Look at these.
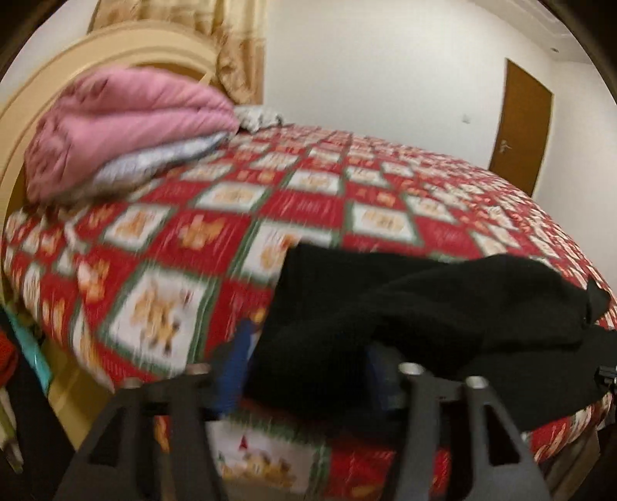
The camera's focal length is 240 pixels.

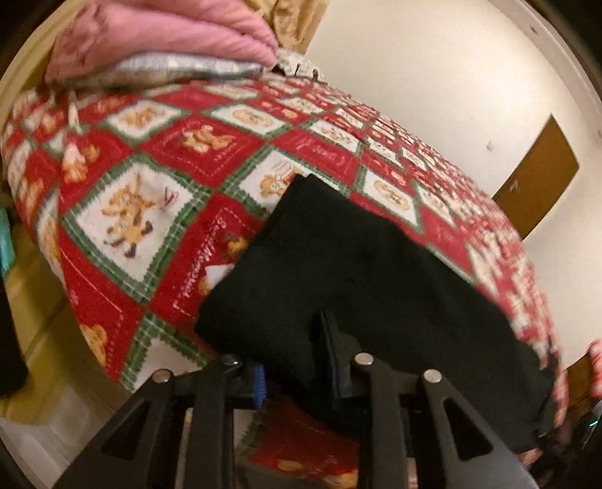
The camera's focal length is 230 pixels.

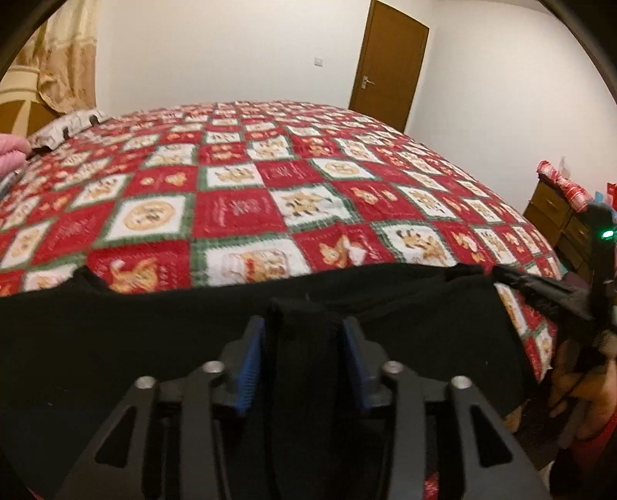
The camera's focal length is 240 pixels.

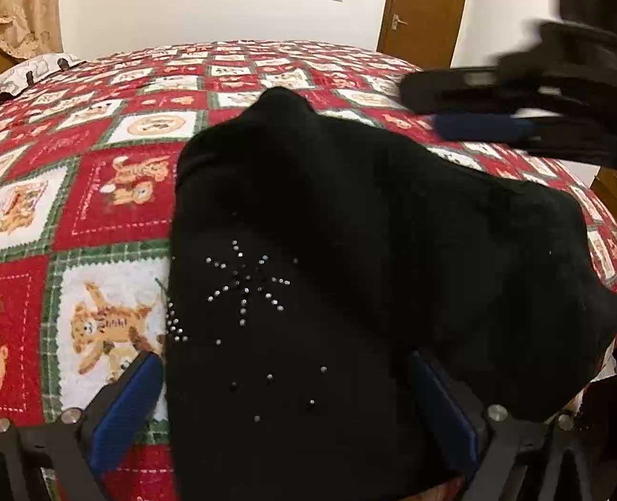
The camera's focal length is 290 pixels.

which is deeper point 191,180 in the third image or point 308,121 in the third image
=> When point 191,180 in the third image and point 308,121 in the third image are compared by camera distance, the farther is point 308,121 in the third image.
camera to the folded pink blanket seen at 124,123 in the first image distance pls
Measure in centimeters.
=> The folded pink blanket seen at 124,123 in the first image appears at a camera distance of 24.9 cm.
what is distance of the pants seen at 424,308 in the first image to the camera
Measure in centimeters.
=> The pants seen at 424,308 in the first image is at a depth of 11.9 cm.
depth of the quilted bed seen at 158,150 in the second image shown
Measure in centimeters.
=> The distance between the lens and the quilted bed seen at 158,150 in the second image shown is 15.6 cm.
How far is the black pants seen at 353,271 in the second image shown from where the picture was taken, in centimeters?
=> The z-distance from the camera to the black pants seen at 353,271 in the second image shown is 13.4 cm.
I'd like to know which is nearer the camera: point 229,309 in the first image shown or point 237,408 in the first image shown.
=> Point 229,309 in the first image shown and point 237,408 in the first image shown differ in depth, and the closer of them is point 237,408 in the first image shown.
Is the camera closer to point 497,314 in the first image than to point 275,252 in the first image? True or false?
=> True
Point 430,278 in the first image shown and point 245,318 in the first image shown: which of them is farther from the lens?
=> Given point 430,278 in the first image shown and point 245,318 in the first image shown, the farther one from the lens is point 245,318 in the first image shown.
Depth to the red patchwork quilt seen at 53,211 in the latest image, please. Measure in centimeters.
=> The estimated depth of the red patchwork quilt seen at 53,211 in the latest image from the camera is 12.6 cm.
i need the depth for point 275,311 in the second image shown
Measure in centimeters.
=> Measured from the camera, point 275,311 in the second image shown is 10.2 cm away.
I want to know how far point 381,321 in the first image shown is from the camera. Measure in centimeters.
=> Point 381,321 in the first image shown is at a depth of 11.2 cm.
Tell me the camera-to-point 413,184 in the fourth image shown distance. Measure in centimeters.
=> Point 413,184 in the fourth image shown appears at a camera distance of 12.4 cm.
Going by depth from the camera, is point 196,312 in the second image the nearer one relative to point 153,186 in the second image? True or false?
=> True
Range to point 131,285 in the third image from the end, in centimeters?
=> Relative to the camera, point 131,285 in the third image from the end sits at a depth of 10.7 cm.
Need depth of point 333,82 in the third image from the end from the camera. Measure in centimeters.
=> Point 333,82 in the third image from the end has a depth from the camera of 170.8 cm.
